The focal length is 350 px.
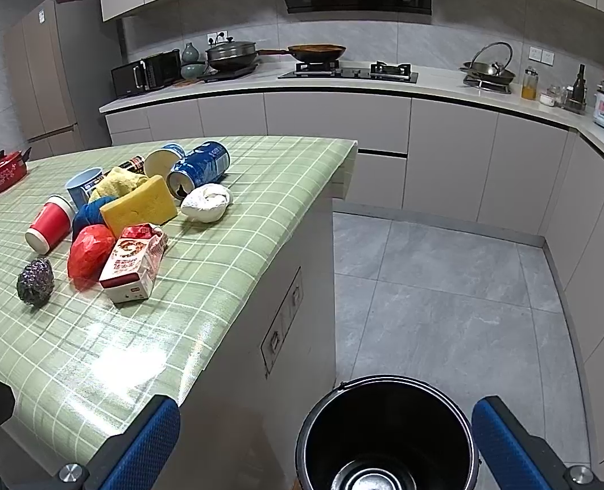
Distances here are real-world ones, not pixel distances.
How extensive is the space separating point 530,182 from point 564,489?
1.926 meters

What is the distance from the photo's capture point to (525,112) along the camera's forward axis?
4.469ft

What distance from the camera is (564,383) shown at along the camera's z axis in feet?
3.380

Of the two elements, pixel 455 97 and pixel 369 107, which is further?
pixel 369 107

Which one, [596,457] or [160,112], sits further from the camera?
[160,112]

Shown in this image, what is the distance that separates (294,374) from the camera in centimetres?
66.1

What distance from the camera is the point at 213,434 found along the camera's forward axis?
340mm

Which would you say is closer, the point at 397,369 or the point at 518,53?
the point at 397,369

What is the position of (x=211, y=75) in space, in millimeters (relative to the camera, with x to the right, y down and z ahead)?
(-594, -1130, 2047)

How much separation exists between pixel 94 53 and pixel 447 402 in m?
2.973

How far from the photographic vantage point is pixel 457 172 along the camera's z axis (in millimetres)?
1690

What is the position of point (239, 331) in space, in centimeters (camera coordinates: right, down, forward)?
(-6.8, 9.2, 36.4)

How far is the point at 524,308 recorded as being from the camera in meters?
1.381

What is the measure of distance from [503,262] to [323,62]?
4.958ft

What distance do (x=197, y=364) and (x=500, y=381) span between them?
1.249m

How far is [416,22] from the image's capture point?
1730 mm

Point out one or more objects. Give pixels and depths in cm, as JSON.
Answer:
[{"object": "black bucket", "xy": [387, 455], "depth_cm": 53.9}]

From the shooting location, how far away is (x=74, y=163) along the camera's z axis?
2.759 ft
